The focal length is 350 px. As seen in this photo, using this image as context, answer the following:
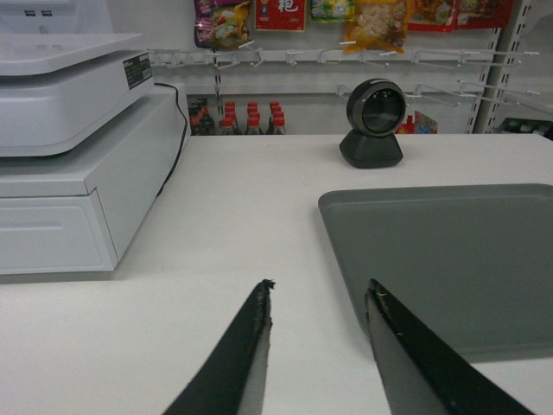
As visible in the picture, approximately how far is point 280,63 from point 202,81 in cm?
26.3

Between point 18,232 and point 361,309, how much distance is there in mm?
309

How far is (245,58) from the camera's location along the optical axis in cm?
111.0

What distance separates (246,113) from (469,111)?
2.636 feet

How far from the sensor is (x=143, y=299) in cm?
32.3

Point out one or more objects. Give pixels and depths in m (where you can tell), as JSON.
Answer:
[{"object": "tray", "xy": [449, 259]}, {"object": "scanner", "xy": [374, 123], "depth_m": 0.572}, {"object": "white cash register", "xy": [69, 155]}]

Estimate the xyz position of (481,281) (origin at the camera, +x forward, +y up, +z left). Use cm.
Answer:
(34.2, -6.8, -19.6)

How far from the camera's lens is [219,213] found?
0.460 m

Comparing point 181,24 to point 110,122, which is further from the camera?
point 181,24

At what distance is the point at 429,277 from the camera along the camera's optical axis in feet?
1.135

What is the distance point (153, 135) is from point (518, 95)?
1233 millimetres

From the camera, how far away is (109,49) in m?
0.378

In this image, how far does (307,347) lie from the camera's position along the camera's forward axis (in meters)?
0.277

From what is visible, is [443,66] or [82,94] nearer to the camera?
[82,94]

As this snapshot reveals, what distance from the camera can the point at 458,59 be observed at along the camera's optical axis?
3.758 feet

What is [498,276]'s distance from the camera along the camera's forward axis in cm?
34.9

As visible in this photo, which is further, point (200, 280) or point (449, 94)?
point (449, 94)

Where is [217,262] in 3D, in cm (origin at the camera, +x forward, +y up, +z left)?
(37.1, -5.2, 6.9)
